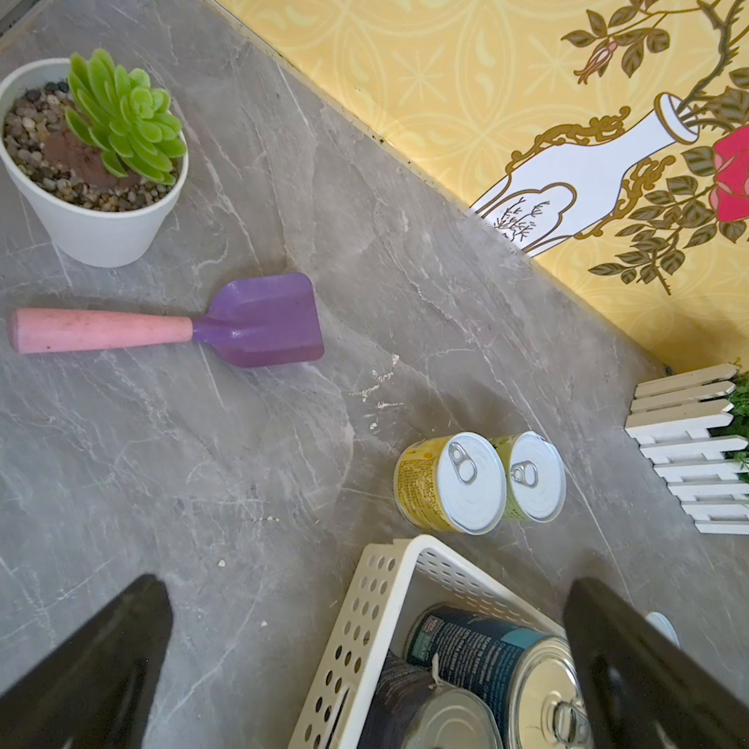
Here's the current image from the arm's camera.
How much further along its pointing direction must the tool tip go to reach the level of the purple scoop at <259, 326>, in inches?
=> around 9.8 inches
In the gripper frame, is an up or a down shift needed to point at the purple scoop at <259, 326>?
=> down
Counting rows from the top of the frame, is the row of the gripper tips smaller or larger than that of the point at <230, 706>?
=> smaller
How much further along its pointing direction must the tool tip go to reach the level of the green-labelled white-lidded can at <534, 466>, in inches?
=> around 9.4 inches
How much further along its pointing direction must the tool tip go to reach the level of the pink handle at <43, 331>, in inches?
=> around 6.4 inches
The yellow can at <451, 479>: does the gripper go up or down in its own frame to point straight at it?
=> down
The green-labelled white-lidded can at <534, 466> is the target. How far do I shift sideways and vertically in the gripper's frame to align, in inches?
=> right 6.3 inches, down 6.4 inches
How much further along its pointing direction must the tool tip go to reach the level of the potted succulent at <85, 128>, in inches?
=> around 6.9 inches
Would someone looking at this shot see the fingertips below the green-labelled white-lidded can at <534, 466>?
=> yes
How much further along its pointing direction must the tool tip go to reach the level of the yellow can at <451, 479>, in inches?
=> around 7.7 inches
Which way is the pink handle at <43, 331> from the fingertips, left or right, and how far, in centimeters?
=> left 18.6 centimeters
